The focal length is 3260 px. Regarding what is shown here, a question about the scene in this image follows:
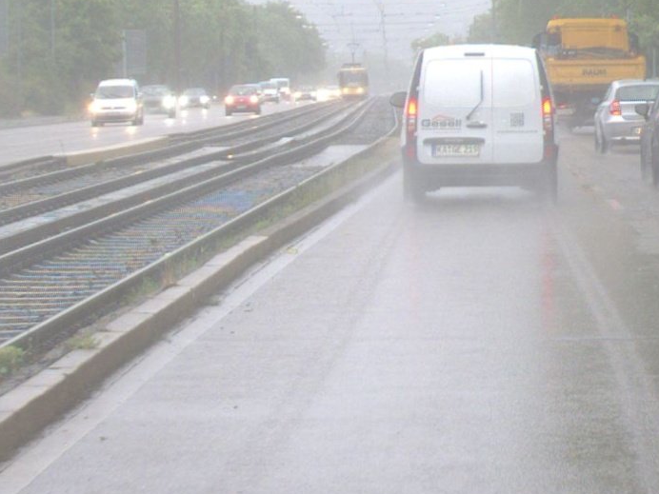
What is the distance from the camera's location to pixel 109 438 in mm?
13458

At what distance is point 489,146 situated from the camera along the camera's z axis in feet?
116

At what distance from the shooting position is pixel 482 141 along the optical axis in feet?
116

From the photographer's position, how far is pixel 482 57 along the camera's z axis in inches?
1396

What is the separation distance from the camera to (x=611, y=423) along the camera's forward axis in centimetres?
1374

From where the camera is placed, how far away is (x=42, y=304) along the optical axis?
1008 inches

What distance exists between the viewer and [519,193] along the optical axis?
35.5 m

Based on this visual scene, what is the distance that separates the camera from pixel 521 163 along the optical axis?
35436 mm

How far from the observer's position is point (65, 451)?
1307cm
